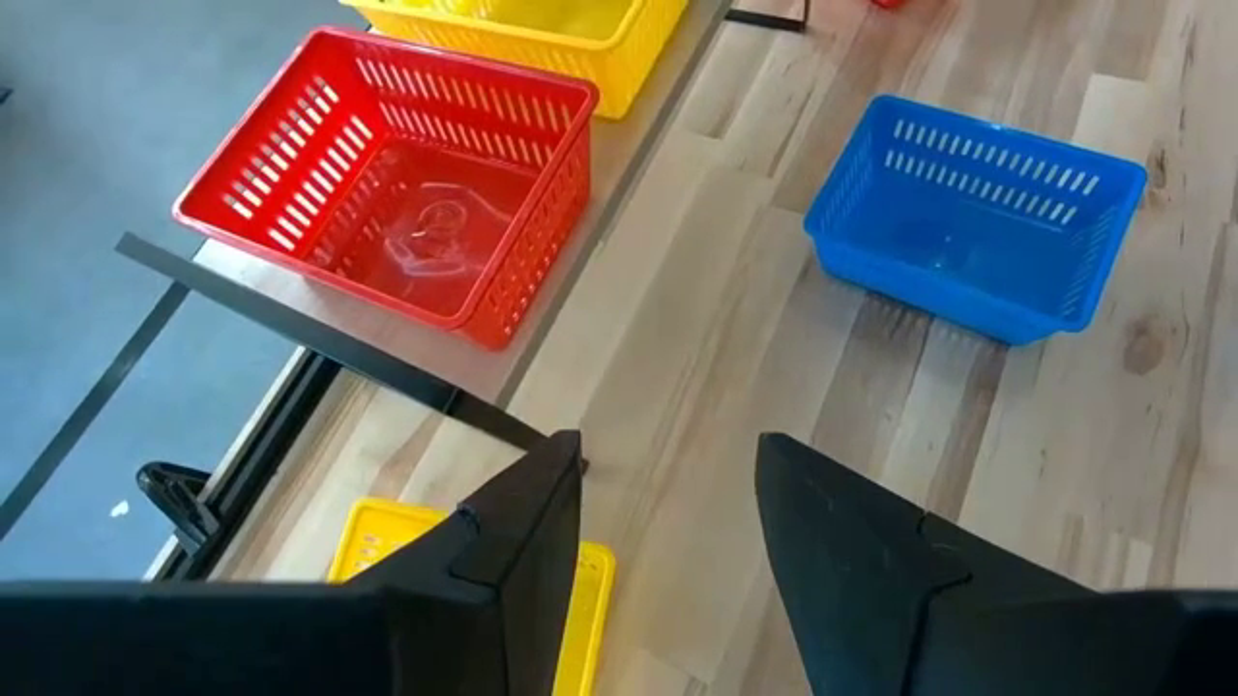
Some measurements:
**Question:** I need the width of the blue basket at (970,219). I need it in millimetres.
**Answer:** 156 mm

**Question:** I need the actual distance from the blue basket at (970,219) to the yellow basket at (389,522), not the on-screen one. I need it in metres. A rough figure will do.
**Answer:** 0.41 m

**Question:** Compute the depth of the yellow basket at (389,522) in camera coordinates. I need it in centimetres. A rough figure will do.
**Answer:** 36 cm

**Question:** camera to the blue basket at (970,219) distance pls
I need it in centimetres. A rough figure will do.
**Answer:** 41 cm

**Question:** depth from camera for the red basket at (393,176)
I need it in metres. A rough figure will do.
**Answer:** 0.31 m

